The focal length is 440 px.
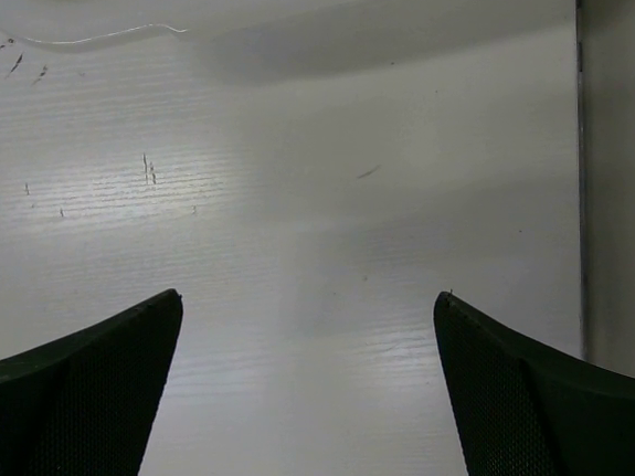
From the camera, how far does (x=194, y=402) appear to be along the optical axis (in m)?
0.26

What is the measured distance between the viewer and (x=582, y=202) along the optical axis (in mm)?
236

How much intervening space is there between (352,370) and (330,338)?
0.02 m

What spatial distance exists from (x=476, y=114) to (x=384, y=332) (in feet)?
0.42

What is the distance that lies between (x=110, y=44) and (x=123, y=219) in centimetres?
9.2

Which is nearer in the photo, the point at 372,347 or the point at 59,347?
the point at 59,347

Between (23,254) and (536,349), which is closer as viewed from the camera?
(536,349)

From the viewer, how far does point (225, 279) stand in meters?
0.25

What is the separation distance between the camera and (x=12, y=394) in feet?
0.23

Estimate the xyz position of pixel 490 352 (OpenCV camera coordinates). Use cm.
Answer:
(3.9, 2.6, 9.7)

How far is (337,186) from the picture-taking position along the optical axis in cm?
23.6

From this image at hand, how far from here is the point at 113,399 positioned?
0.335ft

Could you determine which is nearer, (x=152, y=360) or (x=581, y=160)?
(x=152, y=360)

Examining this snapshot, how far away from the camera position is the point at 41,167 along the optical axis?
241mm

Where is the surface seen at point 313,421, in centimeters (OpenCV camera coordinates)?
(-0.3, 11.1, 25.9)

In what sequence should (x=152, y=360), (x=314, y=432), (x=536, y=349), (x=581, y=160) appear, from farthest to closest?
1. (x=314, y=432)
2. (x=581, y=160)
3. (x=152, y=360)
4. (x=536, y=349)

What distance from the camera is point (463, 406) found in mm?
116

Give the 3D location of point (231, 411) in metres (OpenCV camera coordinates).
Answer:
(-0.052, 0.105, 0.260)

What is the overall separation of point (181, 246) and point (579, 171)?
222 mm

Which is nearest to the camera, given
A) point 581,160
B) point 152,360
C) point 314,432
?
point 152,360

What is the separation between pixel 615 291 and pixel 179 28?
27.9cm

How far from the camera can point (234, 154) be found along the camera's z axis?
0.23 meters

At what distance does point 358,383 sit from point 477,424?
6.08 inches
